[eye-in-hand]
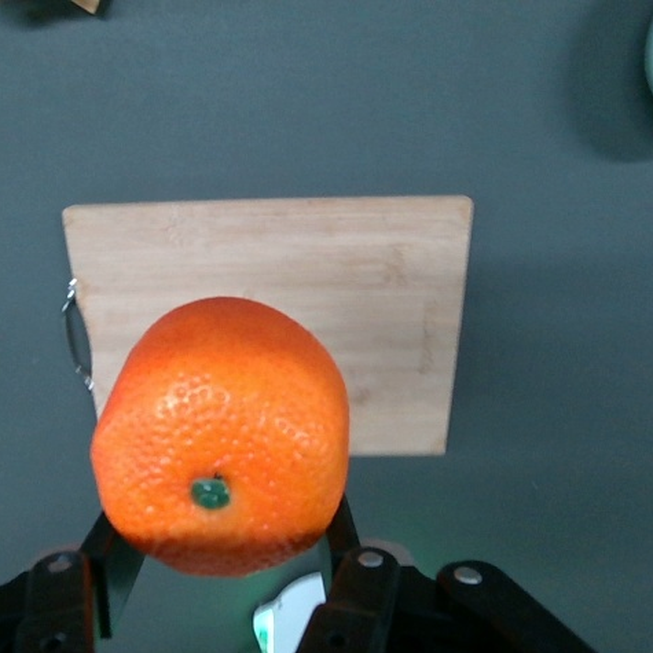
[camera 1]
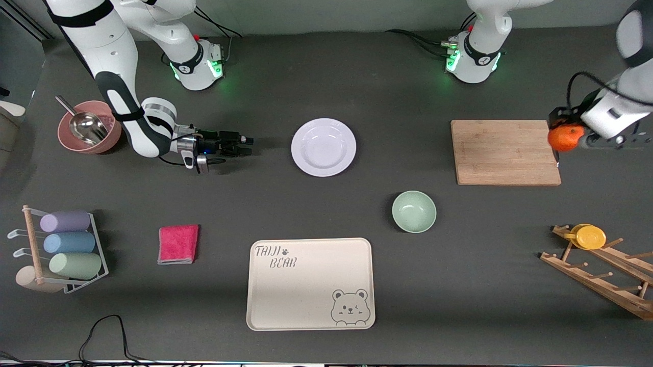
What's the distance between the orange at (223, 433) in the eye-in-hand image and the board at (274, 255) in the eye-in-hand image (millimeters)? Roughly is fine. 334 mm
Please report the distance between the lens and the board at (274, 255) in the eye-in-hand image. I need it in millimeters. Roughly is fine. 439 mm
